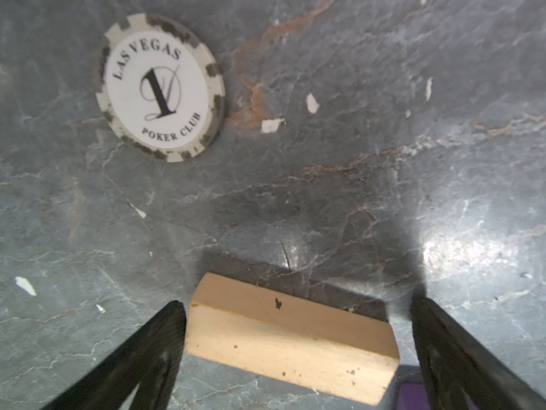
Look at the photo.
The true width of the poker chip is 3.9 centimeters.
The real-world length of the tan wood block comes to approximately 7.5 centimeters.
